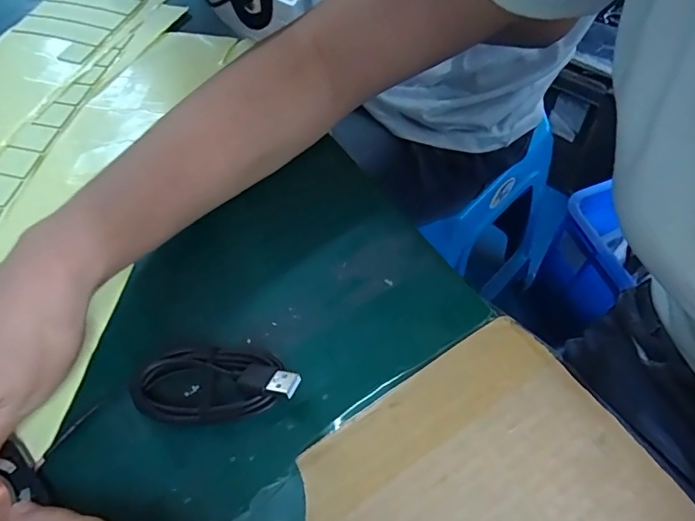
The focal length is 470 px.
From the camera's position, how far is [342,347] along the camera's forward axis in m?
0.25

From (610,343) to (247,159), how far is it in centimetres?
34.6

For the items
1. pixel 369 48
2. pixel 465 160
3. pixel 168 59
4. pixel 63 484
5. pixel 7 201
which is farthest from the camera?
pixel 465 160

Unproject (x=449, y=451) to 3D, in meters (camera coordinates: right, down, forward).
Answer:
(0.048, 0.090, 0.220)

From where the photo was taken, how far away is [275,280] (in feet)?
0.90

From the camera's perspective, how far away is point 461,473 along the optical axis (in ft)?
0.70

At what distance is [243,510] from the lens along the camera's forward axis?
0.21 meters

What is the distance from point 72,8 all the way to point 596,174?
41.88 inches

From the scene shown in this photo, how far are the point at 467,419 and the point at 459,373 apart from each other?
0.02 meters

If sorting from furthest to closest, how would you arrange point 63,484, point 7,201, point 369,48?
point 7,201 > point 369,48 > point 63,484

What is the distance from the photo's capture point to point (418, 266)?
0.27m

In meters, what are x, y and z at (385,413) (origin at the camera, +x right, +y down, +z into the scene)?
(0.019, 0.075, 0.231)

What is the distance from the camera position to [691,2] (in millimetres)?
170

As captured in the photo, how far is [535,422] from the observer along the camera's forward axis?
22.4 cm

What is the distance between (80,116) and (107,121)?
19mm

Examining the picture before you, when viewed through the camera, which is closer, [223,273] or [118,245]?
[118,245]

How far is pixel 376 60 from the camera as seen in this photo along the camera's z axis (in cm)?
27.0

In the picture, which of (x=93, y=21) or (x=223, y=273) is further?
(x=93, y=21)

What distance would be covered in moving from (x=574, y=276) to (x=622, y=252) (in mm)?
131

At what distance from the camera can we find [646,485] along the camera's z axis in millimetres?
208

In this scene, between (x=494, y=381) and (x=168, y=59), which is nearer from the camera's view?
(x=494, y=381)

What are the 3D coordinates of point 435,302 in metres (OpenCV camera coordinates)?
(0.049, 0.024, 0.259)

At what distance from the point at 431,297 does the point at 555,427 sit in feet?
0.29
